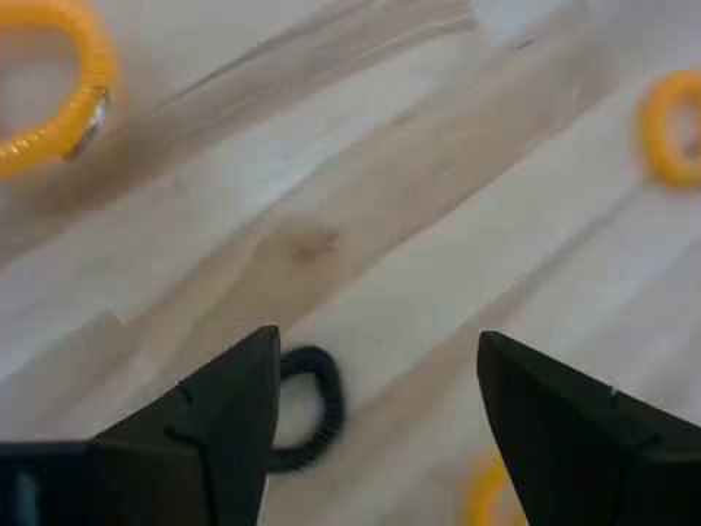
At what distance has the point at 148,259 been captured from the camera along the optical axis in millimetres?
166

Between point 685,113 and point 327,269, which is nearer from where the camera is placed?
point 327,269

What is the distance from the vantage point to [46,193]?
151 millimetres

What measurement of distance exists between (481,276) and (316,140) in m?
0.10

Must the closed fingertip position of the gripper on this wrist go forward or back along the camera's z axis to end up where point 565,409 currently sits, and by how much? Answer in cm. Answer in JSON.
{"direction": "back", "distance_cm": 3.7}

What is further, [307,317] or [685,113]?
[685,113]

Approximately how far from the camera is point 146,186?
6.37 inches

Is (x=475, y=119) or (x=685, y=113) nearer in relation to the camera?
(x=475, y=119)

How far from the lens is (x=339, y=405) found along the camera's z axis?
0.20 m

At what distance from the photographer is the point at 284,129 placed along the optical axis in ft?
0.57

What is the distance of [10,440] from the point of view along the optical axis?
158mm

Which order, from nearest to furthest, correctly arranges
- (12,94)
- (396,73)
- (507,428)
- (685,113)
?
1. (507,428)
2. (12,94)
3. (396,73)
4. (685,113)

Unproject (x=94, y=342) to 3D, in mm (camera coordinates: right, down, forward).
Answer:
(-90, 28, 163)

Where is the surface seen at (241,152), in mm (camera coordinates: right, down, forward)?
(-40, -40, 171)

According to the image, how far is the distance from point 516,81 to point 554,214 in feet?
0.21

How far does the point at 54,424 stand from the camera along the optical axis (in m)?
0.16

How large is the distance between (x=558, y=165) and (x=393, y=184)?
0.280 feet

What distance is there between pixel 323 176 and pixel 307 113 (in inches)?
0.94

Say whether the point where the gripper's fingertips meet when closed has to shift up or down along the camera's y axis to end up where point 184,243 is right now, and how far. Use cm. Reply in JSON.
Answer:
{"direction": "up", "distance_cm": 2.7}

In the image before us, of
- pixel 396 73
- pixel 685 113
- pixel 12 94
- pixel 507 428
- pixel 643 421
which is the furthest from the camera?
pixel 685 113

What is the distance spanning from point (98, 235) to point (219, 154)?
0.05m

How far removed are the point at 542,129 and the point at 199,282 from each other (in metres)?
0.16

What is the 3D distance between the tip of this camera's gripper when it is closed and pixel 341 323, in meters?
0.09

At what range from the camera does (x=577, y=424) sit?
7.0cm

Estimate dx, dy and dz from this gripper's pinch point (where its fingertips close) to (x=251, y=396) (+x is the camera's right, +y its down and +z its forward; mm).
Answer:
(-25, 3, -30)

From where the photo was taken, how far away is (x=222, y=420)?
0.07 m

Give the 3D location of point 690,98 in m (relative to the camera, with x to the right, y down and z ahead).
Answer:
(0.174, -0.084, 0.243)
